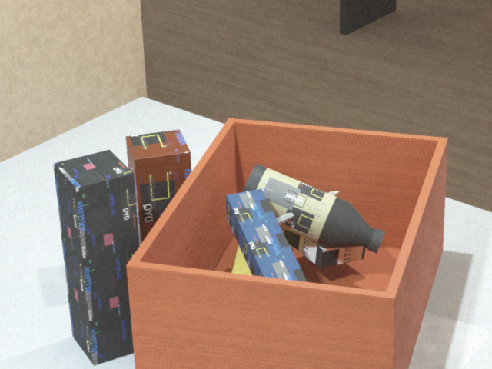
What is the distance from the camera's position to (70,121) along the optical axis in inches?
85.37

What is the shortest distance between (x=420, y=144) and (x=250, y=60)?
2916mm

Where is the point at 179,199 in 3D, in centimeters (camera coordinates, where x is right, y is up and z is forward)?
(-8.1, -1.8, 158.1)

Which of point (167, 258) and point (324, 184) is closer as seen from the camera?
point (167, 258)

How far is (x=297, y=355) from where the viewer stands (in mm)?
1439

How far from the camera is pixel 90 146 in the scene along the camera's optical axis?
211.5 centimetres

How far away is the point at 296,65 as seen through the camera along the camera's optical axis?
14.891 ft

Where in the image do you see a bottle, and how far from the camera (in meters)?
(314, 211), 1.642 meters

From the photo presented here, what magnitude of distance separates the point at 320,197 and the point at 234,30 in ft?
10.728

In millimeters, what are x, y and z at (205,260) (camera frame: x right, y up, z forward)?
(-53, -99, 1709)

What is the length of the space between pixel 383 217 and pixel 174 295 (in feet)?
1.418

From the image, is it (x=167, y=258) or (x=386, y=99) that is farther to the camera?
(x=386, y=99)

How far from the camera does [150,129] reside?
2.166 metres

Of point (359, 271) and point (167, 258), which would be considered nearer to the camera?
point (167, 258)

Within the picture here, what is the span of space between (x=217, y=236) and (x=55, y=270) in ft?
0.743

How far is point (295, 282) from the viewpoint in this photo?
140.5cm

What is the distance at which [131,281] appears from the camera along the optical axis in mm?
1456

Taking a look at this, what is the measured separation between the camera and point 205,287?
1.431 m
